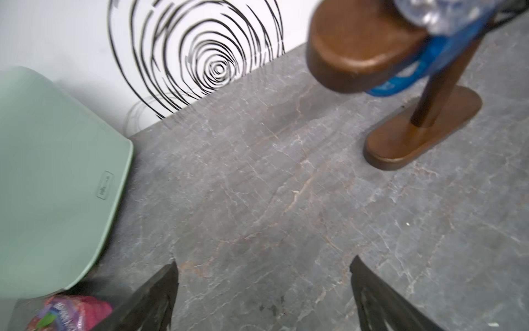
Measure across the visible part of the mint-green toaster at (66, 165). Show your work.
Actual size ≈ 23.4 cm
Edge pixels: (66, 93), (66, 289)
Size in the image = 289 − 93 = 196 px
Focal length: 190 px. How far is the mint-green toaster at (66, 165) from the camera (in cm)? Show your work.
Distance from the camera = focal length × actual size / size in the image = 190 × 23.4 / 196 = 22.7 cm
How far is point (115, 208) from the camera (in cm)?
26.5
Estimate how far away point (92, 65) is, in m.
0.31
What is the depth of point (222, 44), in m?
0.36
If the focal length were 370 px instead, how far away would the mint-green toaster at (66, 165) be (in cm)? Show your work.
Distance from the camera = focal length × actual size / size in the image = 370 × 23.4 / 196 = 44.2 cm
